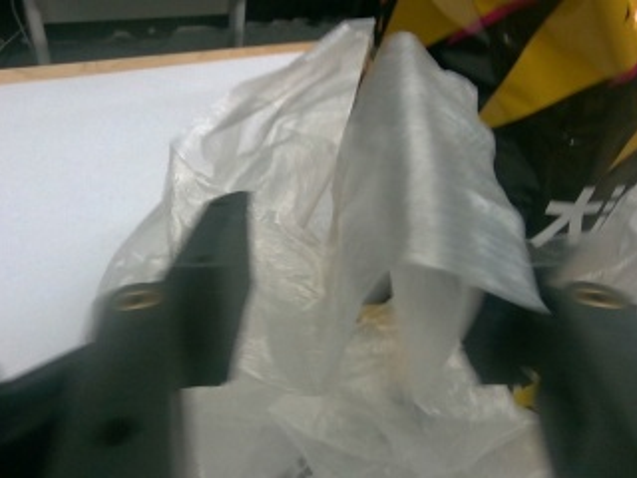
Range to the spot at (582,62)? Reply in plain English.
The camera is 9.9cm from the spot at (582,62).

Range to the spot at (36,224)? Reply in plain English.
The camera is 23.0cm from the spot at (36,224).

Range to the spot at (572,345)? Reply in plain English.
The camera is 6.3cm from the spot at (572,345).

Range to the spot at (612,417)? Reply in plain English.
The camera is 5.1cm from the spot at (612,417).

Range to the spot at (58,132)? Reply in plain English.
The camera is 29.4cm from the spot at (58,132).

